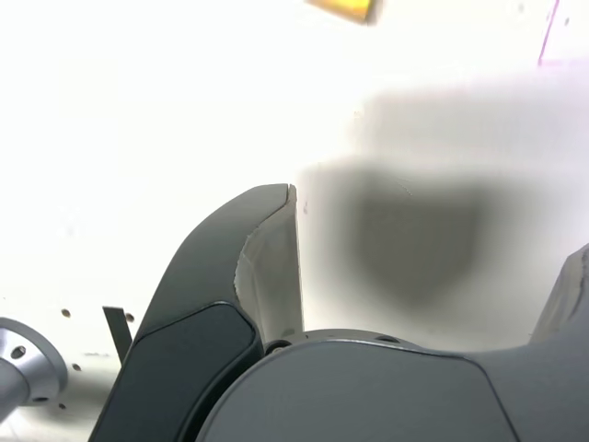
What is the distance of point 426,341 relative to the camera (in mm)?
267

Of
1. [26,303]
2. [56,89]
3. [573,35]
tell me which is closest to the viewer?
[573,35]

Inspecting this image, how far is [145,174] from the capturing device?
25.1 cm

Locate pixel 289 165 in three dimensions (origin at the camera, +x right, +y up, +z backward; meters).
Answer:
(-0.001, 0.036, -0.231)

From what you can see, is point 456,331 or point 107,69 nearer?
point 107,69

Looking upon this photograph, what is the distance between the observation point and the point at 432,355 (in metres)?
0.057

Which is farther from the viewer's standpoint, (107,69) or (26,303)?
(26,303)

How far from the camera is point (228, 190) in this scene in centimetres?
24.5

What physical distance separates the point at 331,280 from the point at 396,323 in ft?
0.193

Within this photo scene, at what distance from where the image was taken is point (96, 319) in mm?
318

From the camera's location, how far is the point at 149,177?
251 mm

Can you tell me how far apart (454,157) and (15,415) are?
517 millimetres

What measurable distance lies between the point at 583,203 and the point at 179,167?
9.93 inches

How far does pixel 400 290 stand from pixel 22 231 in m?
0.303

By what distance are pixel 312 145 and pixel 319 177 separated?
2.1 cm

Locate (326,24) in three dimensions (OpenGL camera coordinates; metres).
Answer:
(0.019, 0.108, -0.195)

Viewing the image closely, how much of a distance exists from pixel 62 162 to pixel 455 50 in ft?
0.878

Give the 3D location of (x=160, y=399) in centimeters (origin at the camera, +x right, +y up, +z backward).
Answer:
(-2.2, -2.9, -5.9)

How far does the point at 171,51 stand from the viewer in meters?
0.215

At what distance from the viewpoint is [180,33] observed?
210 millimetres

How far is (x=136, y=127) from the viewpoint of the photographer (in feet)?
0.781

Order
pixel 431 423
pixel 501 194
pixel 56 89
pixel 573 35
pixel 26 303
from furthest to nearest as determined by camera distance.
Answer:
pixel 26 303
pixel 56 89
pixel 501 194
pixel 573 35
pixel 431 423

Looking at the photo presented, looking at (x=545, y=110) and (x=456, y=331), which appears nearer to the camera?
(x=545, y=110)
